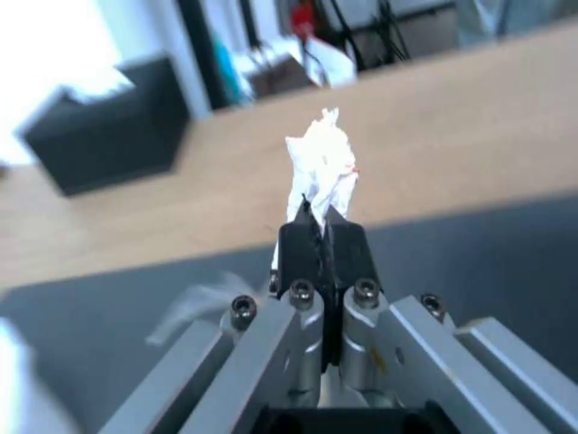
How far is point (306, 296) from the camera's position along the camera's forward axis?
0.306 ft

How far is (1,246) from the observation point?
1.392 feet

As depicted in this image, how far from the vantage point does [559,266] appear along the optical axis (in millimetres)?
228

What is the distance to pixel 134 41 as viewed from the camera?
52.9 centimetres

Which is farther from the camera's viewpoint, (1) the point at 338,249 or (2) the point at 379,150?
(2) the point at 379,150

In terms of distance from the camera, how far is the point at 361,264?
109 millimetres

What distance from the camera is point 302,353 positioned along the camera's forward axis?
0.09 m

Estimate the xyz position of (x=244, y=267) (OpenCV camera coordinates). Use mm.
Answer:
(-48, 40, 299)

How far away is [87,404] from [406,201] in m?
0.33

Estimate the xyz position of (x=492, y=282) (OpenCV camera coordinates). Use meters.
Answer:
(0.161, 0.040, 0.233)

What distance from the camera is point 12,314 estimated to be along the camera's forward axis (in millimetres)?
335

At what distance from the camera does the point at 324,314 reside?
0.332 ft

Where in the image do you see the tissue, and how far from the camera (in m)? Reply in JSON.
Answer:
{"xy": [323, 166], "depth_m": 0.144}

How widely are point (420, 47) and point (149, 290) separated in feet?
8.12

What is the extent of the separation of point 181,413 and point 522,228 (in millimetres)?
297

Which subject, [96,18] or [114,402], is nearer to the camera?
[114,402]

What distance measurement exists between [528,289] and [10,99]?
2.479ft

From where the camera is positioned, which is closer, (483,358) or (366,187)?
(483,358)
